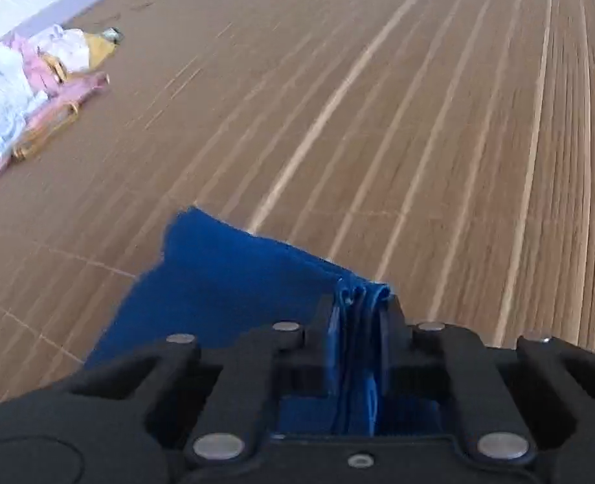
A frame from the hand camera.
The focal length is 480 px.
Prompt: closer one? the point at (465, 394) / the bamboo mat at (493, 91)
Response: The point at (465, 394).

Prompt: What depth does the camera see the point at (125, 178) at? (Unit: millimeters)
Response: Approximately 381 millimeters.

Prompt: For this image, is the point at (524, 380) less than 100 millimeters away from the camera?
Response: Yep

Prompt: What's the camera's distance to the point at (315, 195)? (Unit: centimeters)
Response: I'd estimate 26.8 centimeters.

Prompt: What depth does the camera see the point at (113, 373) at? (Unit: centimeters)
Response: It's roughly 8.1 centimeters from the lens.

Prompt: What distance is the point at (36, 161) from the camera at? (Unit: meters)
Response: 0.512 meters, roughly.

